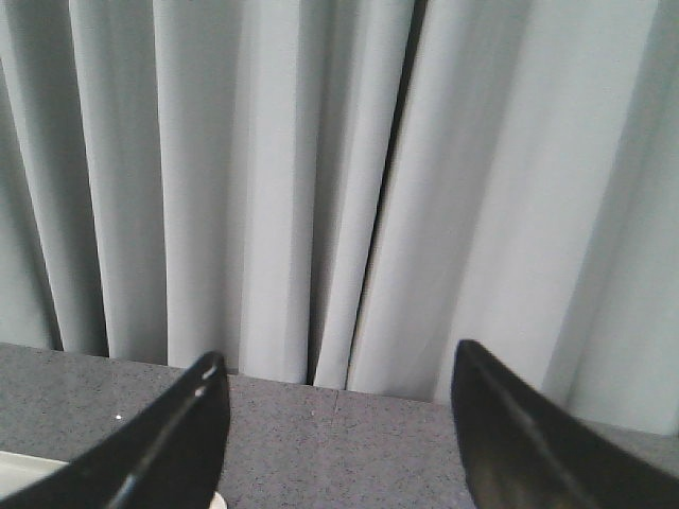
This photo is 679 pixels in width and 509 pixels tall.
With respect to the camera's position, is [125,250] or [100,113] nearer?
[100,113]

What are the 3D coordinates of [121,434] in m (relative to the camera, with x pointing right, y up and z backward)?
(-0.032, -0.029, -0.079)

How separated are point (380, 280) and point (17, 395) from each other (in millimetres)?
453

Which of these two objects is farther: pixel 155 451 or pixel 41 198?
pixel 41 198

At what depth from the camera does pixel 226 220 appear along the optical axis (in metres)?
0.639

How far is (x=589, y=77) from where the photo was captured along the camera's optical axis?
512 millimetres

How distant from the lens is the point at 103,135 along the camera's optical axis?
0.590 m

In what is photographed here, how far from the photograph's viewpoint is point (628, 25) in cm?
48.1

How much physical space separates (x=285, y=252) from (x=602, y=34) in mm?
388

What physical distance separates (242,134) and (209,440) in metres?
0.525

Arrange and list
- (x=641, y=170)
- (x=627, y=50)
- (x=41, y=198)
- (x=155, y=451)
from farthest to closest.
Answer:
(x=41, y=198), (x=641, y=170), (x=627, y=50), (x=155, y=451)

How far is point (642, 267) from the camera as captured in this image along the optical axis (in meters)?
0.600

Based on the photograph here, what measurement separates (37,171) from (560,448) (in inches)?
26.07

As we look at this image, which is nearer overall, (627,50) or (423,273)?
(627,50)

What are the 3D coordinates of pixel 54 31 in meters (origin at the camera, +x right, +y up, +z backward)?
(-0.306, 0.229, -0.573)

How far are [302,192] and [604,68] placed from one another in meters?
0.323

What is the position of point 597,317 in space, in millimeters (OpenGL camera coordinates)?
(317, -91, -638)

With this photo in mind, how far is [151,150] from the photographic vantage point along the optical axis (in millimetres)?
613

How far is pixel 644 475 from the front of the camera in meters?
0.065

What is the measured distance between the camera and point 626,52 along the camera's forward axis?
48.9 centimetres

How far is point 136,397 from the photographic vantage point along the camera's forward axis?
0.639 m

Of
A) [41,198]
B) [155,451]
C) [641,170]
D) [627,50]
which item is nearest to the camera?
[155,451]

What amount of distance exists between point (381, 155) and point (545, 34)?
7.77 inches
